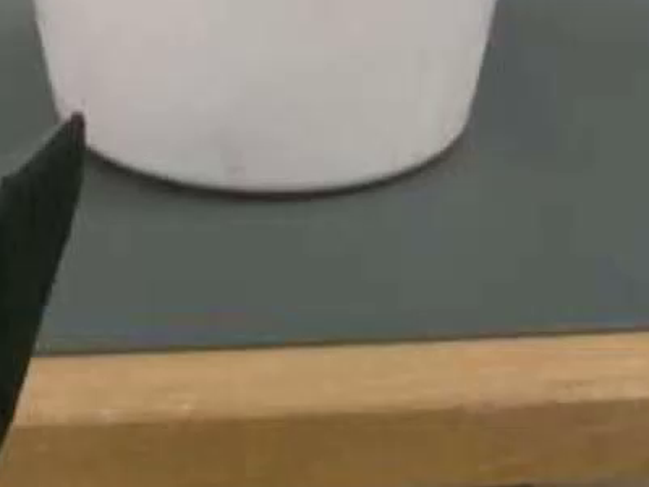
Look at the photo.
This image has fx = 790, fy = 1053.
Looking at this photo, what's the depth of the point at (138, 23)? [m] 0.273
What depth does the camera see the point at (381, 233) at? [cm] 29.2
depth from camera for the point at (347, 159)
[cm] 30.7
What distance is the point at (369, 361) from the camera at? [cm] 24.0
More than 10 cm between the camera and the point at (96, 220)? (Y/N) Y
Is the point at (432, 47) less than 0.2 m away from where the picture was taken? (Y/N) N
